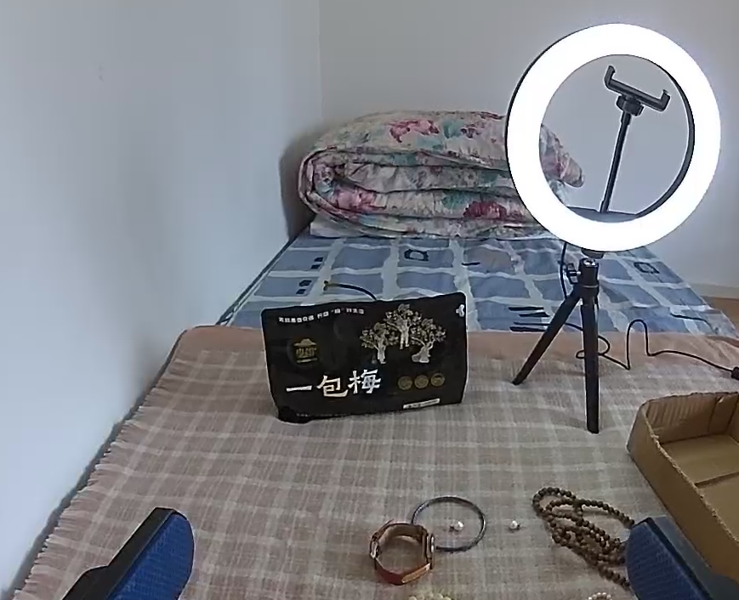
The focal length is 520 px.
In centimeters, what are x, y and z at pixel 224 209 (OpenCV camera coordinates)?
(-27.9, -17.9, 98.5)

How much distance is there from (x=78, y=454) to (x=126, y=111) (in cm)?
43.8

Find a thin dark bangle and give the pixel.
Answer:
(448,524)

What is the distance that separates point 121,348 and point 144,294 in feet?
0.311

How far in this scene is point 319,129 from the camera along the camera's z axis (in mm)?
1729

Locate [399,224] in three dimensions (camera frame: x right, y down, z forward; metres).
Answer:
(0.077, -0.200, 1.381)

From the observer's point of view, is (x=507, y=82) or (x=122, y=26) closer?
(x=122, y=26)

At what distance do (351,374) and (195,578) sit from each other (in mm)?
295

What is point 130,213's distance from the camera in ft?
2.155

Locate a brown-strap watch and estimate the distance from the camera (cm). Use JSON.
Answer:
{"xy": [404, 551], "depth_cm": 42.5}

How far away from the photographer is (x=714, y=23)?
142.7 centimetres

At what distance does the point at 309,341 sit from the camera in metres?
0.594

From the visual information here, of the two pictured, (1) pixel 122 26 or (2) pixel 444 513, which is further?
(1) pixel 122 26

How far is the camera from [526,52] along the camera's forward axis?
5.255ft

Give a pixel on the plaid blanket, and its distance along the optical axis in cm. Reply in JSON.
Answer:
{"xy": [234, 495], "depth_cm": 49.6}

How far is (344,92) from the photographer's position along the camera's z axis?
1.728 metres

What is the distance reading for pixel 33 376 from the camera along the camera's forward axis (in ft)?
1.516

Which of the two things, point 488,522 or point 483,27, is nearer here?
point 488,522

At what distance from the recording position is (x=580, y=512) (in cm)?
44.7

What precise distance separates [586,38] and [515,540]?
477mm
